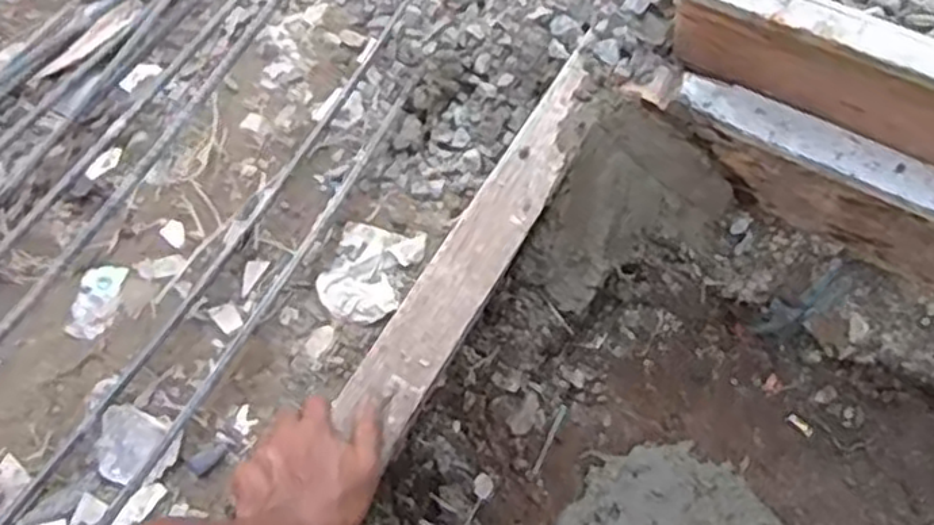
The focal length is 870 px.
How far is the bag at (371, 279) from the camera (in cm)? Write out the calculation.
Endpoints: (389, 230), (342, 320)
Physical size ≈ 10.5 cm
Apparent size = √((389 − 342)² + (320 − 230)²) = 102 px
Depth = focal length × physical size ÷ apparent size = 870 × 10.5 ÷ 102 = 89.6 cm
